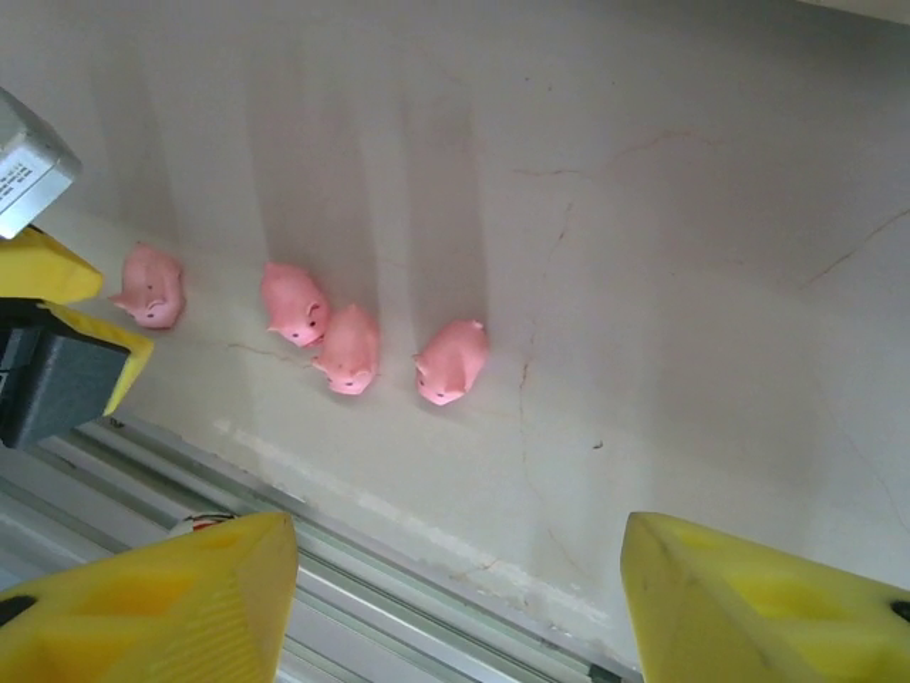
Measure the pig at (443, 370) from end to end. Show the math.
True span ≈ 4.6 cm
Endpoints: (420, 394), (484, 330)
Span in pixels = √((484 − 420)² + (394 − 330)²) = 91 px
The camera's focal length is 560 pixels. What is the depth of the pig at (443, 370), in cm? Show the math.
Distance from the camera = focal length × true span / span in pixels = 560 × 4.6 / 91 = 28.3 cm
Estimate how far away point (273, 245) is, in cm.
32.4
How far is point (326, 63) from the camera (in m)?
0.321
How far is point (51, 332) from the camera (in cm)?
21.2
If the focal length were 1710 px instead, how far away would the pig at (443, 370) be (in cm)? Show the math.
Distance from the camera = focal length × true span / span in pixels = 1710 × 4.6 / 91 = 86.4 cm
